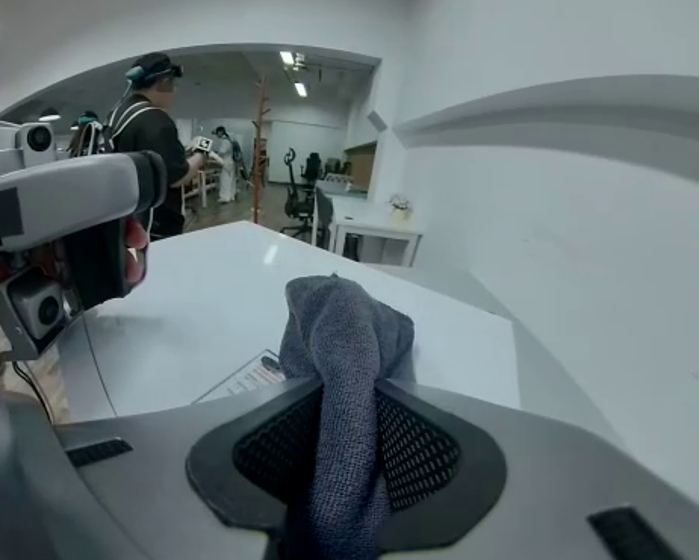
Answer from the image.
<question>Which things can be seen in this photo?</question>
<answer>Grey cloth, white tables, people, office chair, coat stand, grippers</answer>
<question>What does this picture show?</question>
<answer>A gripper holds a dark grey cloth over a white table, with another gripper device at the left and people wearing headgear in the room behind.</answer>
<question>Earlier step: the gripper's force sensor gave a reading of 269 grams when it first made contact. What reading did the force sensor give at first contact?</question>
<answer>The force sensor read 269 grams at first contact.</answer>
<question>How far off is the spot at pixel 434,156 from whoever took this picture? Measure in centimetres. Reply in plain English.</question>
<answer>Somewhere near 133.8 cm.</answer>
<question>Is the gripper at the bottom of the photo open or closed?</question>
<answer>Closed on something</answer>
